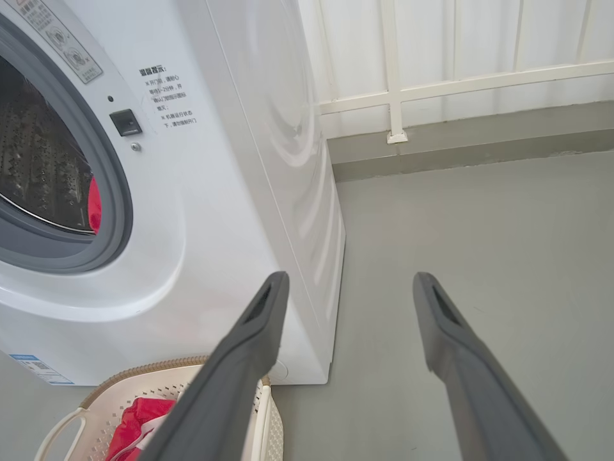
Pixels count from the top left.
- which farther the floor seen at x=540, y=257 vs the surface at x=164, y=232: the floor seen at x=540, y=257
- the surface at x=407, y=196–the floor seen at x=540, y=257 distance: 45.9 cm
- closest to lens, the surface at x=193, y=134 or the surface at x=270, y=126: the surface at x=193, y=134
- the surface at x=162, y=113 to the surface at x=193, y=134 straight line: 3.0 cm
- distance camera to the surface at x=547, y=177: 94.7 cm
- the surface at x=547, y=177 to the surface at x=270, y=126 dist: 98.8 cm
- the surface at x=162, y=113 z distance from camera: 29.6 cm
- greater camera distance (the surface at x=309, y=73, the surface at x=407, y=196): the surface at x=407, y=196
